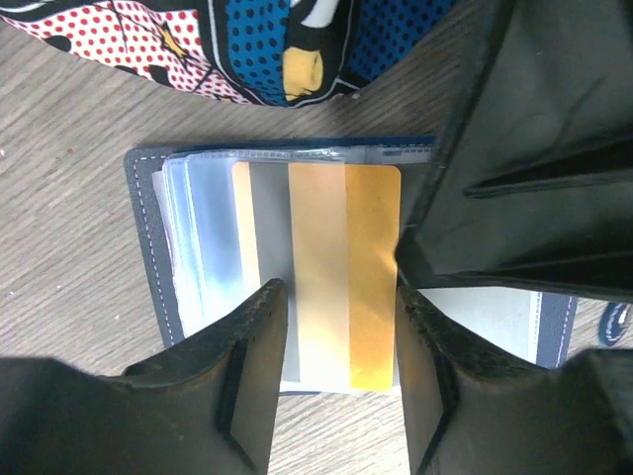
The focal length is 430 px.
What's the camera's distance to the surface at 584,249? about 8.1 cm
What's the camera's distance to the surface at 40,140? about 14.6 cm
What's the camera's distance to the surface at 370,333? about 15.9 cm
What's the camera's distance to the surface at 319,369? about 16.6 cm
What's the camera's distance to the surface at 350,373? about 16.6 cm
What's the camera's distance to the surface at 480,232? about 9.2 cm
